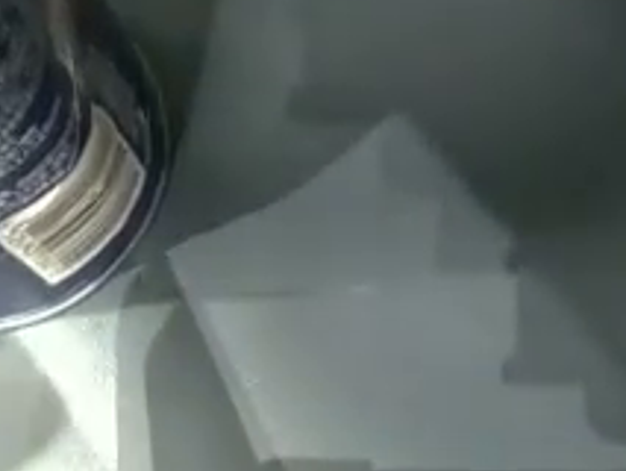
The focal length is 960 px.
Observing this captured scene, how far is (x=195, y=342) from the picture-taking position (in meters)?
0.18

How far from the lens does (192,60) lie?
0.20m

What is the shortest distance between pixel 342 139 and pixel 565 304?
53 millimetres

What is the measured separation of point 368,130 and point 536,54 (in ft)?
0.12

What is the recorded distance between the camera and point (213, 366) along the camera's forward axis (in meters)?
0.18

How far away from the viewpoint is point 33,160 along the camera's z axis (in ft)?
0.46

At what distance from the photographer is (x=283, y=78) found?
196 mm

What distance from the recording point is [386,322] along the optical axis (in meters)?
0.18

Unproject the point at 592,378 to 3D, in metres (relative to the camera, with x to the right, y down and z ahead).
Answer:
(0.050, 0.026, 0.174)

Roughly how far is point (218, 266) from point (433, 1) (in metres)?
0.07

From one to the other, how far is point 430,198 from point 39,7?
0.09 metres

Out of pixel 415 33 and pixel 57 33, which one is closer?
pixel 57 33

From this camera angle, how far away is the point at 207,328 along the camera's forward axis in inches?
7.22

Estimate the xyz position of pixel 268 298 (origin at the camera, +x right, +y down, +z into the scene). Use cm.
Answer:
(-0.9, 1.2, 18.4)

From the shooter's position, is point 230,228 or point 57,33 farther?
point 230,228

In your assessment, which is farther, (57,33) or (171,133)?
(171,133)

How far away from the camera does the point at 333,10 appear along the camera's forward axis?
0.20m

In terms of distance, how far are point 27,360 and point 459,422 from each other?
0.08 metres

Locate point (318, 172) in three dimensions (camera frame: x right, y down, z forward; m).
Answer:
(0.001, -0.012, 0.190)

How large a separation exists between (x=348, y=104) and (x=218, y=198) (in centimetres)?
3.2

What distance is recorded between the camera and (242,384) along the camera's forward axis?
17.9cm
